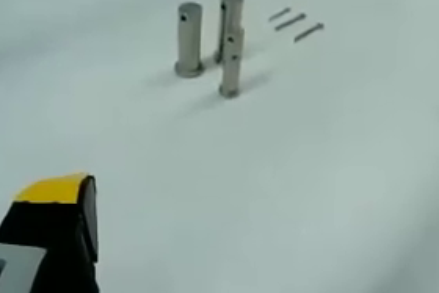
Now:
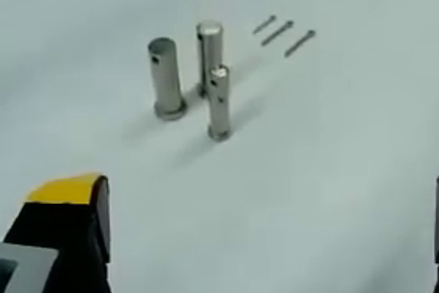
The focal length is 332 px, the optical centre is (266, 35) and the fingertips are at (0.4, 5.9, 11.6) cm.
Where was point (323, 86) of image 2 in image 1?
[327, 68]
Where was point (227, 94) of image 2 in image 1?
[240, 56]
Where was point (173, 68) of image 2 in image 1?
[196, 30]
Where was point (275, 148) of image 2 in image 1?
[277, 110]
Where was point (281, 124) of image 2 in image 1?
[285, 92]
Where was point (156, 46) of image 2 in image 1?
[184, 7]
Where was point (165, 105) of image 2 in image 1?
[185, 64]
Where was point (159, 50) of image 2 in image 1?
[187, 10]
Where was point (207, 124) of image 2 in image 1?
[219, 83]
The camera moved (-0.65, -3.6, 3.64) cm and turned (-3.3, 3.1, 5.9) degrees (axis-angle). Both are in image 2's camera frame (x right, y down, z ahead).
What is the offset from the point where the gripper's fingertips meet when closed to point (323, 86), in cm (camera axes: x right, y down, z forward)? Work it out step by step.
Match in image 1: (327, 68)
Lens distortion: small
Corrected for the turn = (327, 68) rotated by (3.3, -3.1, -5.9) degrees = (310, 43)
Parallax in y = 43 − 86 = -43 px
Pixels from centre = 43 − 35 = 8 px
Depth = (focal length × move down − pixels from centre × move ahead) ÷ parallax = (332 × (-3.6) − 8 × 3.64) ÷ (-43) = (-1195.2 − 29.12) ÷ (-43) = -1224.32 ÷ (-43) = 28.5 cm
Right of the camera = (x − centre x) × depth ÷ focal length = (323 − 266) × 28.5 ÷ 332 = 4.9 cm
Down from the camera = (y − centre y) × depth ÷ focal length = (86 − 35) × 28.5 ÷ 332 = 4.4 cm
From the fingertips = (right, down, depth) − fingertips = (4.9, 4.4, 28.5) − (0.4, 5.9, 11.6) = (4.5, -1.5, 16.9) cm
If I closed now, would that point be between the fingertips? no
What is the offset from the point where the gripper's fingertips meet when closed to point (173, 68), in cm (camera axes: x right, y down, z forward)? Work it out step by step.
Match in image 1: (196, 30)
Lens distortion: small
Corrected for the turn = (196, 30) rotated by (3.3, -3.1, -5.9) degrees = (176, 19)
Parallax in y = 19 − 68 = -49 px
Pixels from centre = 19 − 35 = -16 px
Depth = (focal length × move down − pixels from centre × move ahead) ÷ parallax = (332 × (-3.6) − (-16) × 3.64) ÷ (-49) = (-1195.2 − (-58.24)) ÷ (-49) = -1136.96 ÷ (-49) = 23.2 cm
Right of the camera ≈ -6.7 cm
Down from the camera ≈ 2.3 cm
From the fingertips = (right, down, depth) − fingertips = (-6.7, 2.3, 23.2) − (0.4, 5.9, 11.6) = (-7.1, -3.6, 11.6) cm
If I closed now, would that point be between the fingertips? no
